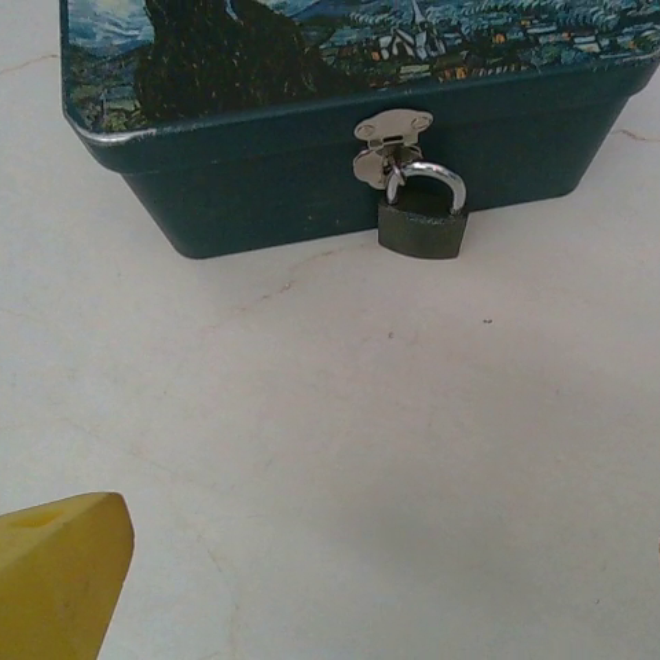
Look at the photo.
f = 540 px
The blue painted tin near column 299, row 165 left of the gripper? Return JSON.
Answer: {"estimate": true}
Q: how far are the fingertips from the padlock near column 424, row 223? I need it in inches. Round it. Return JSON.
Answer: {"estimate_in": 5}
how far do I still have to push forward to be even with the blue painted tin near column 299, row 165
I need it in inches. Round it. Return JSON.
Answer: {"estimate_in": 4}
